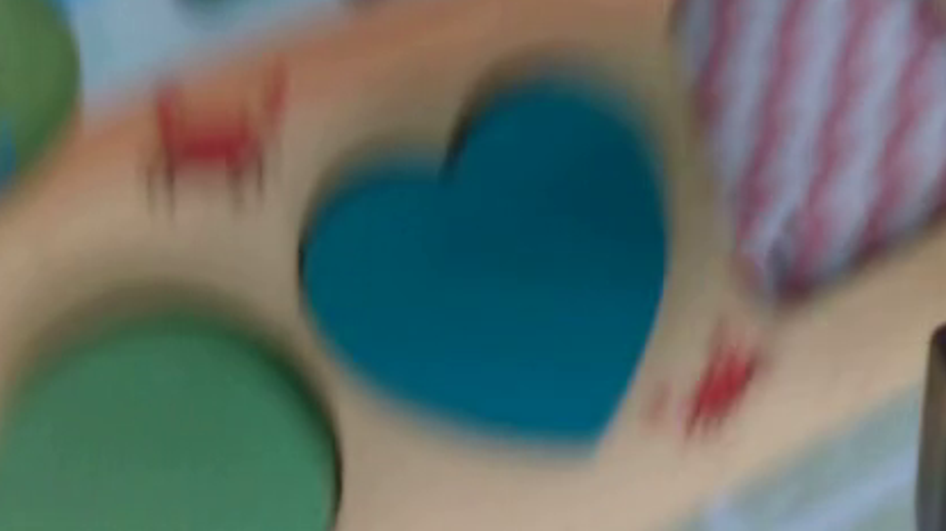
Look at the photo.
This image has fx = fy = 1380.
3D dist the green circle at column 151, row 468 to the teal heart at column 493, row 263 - 4.3 cm
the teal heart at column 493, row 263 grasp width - 4.1 cm
